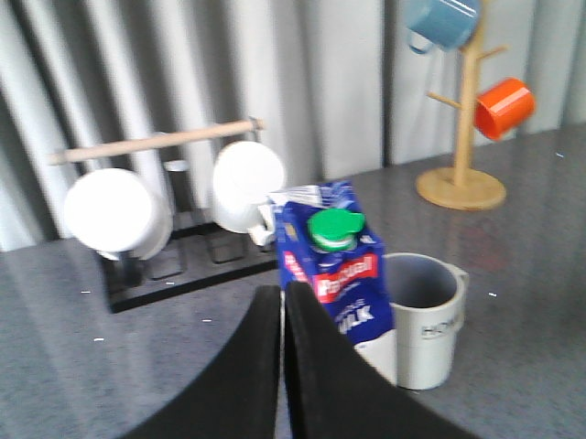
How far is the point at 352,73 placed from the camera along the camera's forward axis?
0.735m

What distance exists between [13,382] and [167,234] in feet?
0.669

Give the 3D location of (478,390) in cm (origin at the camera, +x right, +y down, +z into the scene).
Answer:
(16.4, 17.0, 40.1)

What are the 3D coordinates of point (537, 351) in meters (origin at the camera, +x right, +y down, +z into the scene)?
(0.232, 0.146, 0.432)

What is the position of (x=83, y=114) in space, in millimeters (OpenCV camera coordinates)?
(-277, -111, 596)

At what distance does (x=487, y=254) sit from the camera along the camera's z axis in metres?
0.575

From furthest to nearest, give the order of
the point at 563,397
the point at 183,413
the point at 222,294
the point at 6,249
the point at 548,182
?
the point at 548,182, the point at 6,249, the point at 222,294, the point at 563,397, the point at 183,413

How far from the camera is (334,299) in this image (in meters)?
0.292

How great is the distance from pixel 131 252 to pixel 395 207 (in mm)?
412

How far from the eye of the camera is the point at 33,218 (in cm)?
65.8

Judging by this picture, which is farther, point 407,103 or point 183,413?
point 407,103

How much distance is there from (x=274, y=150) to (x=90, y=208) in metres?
0.338

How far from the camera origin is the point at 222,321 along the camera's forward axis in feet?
1.644

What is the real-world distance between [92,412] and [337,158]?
541mm

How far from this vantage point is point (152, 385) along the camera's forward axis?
1.412 ft

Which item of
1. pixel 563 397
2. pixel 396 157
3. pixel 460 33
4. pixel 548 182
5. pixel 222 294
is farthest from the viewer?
pixel 396 157

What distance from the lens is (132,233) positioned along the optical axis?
448 mm

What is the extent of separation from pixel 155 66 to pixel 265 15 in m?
0.167

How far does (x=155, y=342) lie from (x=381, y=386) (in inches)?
18.01

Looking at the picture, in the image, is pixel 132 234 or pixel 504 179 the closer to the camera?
pixel 132 234

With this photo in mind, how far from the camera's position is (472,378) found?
414 millimetres

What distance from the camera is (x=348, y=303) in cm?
30.6
